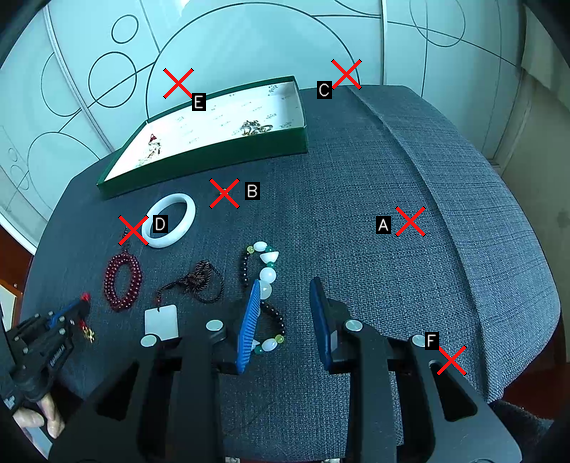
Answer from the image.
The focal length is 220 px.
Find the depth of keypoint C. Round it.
Roughly 15 in.
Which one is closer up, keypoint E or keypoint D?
Keypoint D.
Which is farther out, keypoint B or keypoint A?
Keypoint B.
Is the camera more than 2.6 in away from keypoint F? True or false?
True.
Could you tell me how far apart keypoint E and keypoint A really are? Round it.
Roughly 19 in.
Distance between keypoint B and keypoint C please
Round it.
Roughly 15 in.
